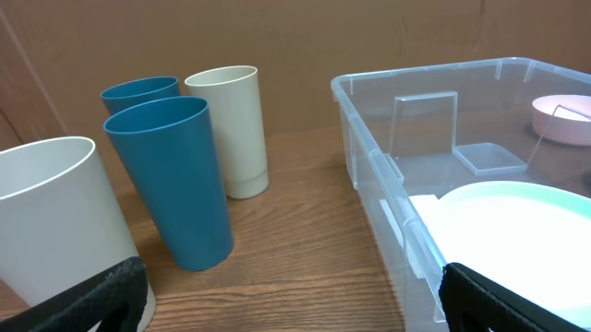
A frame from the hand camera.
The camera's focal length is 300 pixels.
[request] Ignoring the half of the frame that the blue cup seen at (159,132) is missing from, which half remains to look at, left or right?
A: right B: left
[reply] B
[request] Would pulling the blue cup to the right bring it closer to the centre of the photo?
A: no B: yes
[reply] B
